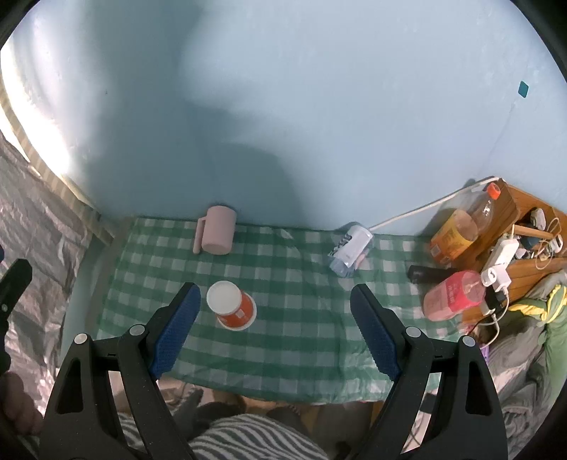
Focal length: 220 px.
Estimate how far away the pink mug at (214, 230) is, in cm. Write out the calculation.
Physical size ≈ 11.1 cm
Edges: (211, 253), (218, 205)
Apparent size = √((218 − 211)² + (253 − 205)²) = 49 px
Depth = focal length × physical size ÷ apparent size = 220 × 11.1 ÷ 49 = 49.8 cm
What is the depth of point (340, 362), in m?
0.363
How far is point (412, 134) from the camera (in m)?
0.283
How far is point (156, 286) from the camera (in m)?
0.460
